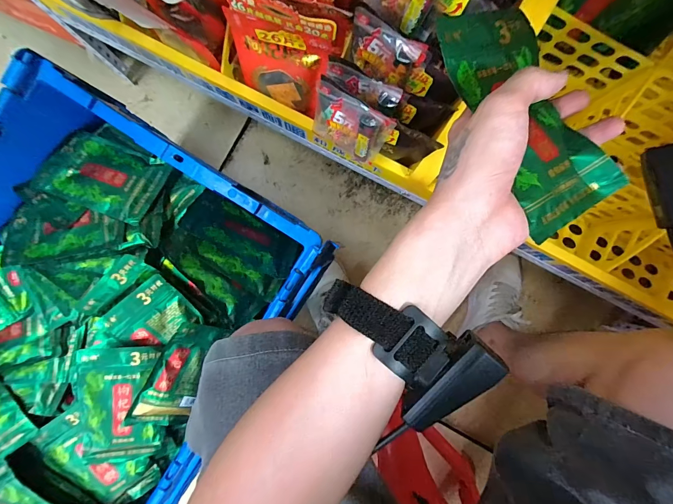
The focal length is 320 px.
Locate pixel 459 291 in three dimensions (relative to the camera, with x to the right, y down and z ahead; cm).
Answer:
(7.3, 2.3, 19.0)

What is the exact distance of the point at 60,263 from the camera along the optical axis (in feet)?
1.35

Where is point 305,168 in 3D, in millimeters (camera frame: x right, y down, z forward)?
(-72, -195, 746)

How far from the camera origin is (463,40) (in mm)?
212

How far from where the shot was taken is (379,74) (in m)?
0.40

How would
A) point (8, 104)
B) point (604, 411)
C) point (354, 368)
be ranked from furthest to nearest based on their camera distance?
1. point (8, 104)
2. point (604, 411)
3. point (354, 368)

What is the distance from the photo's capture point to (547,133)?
9.03 inches

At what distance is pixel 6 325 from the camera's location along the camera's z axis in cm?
42.4

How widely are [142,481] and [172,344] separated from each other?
21.5 centimetres

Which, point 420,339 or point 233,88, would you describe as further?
point 233,88

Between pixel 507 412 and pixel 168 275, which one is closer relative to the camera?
pixel 168 275

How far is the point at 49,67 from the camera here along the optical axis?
14.71 inches

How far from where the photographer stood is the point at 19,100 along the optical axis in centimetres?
38.6

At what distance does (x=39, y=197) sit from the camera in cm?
43.0

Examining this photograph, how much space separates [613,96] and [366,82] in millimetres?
337

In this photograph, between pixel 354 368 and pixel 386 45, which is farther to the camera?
pixel 386 45

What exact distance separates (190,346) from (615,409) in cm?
44.9

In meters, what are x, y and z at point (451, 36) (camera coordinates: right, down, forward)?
(0.074, -0.139, 0.207)

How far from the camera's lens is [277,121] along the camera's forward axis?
50.1 cm

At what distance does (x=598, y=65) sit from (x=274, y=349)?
1.691 feet

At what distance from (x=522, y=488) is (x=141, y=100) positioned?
36.94 inches

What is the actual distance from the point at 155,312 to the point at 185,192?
17.0cm

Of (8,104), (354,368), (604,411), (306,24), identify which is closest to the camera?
(354,368)
